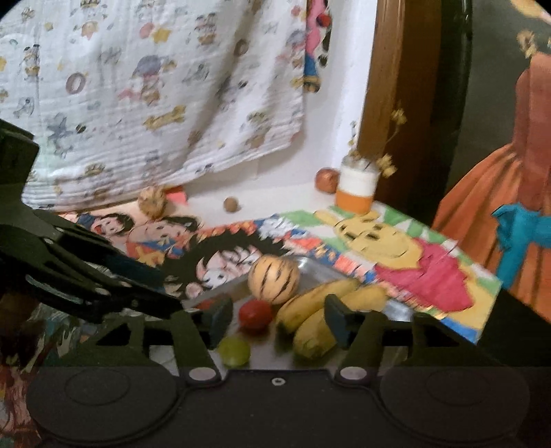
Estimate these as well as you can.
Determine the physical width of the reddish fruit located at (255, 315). Around 3.1 cm across.
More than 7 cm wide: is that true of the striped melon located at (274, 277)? nope
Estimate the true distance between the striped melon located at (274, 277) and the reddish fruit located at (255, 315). My estimate is 4.0 cm.
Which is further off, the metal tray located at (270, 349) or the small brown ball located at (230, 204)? The small brown ball is further away.
